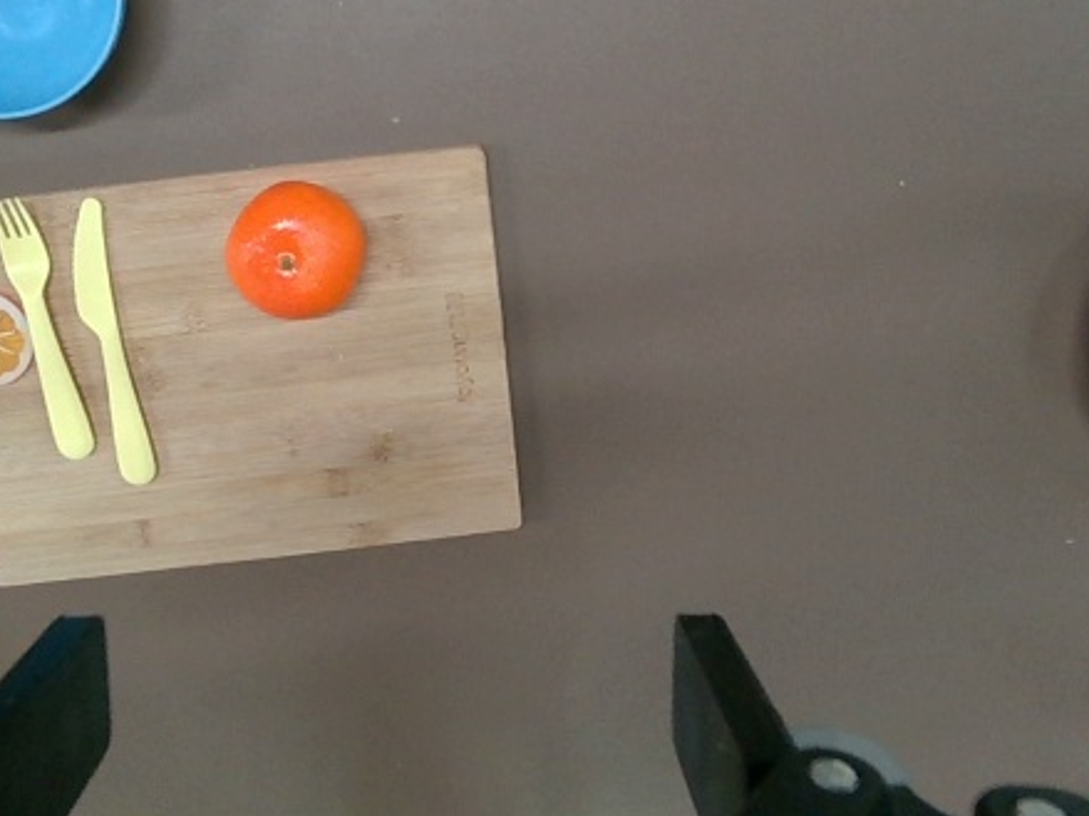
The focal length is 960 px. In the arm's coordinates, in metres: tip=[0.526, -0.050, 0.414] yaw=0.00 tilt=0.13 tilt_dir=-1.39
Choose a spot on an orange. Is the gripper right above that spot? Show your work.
Orange: pixel (293, 244)
Going straight down, the gripper lands at: (420, 232)
Error right in the image: about -0.065 m
Error up in the image: about 0.005 m
Image right, in the arm's axes = (cos(yaw), sin(yaw)) = (cos(0.00), sin(0.00)) = (1.000, 0.000)
Image up, in the arm's axes = (-sin(yaw), cos(yaw)) = (0.000, 1.000)
Move = error right * image right + error up * image up = -0.065 * (1.000, 0.000) + 0.005 * (0.000, 1.000) = (-0.065, 0.005) m
Goal = tip + move = (0.526, -0.050) + (-0.065, 0.005) = (0.461, -0.045) m
Length of the move = sqrt((-0.065)^2 + 0.005^2) = 0.065 m
Lined up (within 0.02 m)? 0.065 >= 0.02, so no
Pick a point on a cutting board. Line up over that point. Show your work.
Cutting board: pixel (355, 425)
Going straight down, the gripper lands at: (420, 232)
Error right in the image: about -0.041 m
Error up in the image: about -0.117 m
Image right, in the arm's axes = (cos(yaw), sin(yaw)) = (cos(0.00), sin(0.00)) = (1.000, 0.000)
Image up, in the arm's axes = (-sin(yaw), cos(yaw)) = (0.000, 1.000)
Move = error right * image right + error up * image up = -0.041 * (1.000, 0.000) + (-0.117) * (0.000, 1.000) = (-0.041, -0.117) m
Goal = tip + move = (0.526, -0.050) + (-0.041, -0.117) = (0.485, -0.167) m
Length of the move = sqrt((-0.041)^2 + (-0.117)^2) = 0.124 m
Lined up before the move (within 0.02 m)? 0.124 >= 0.02, so no
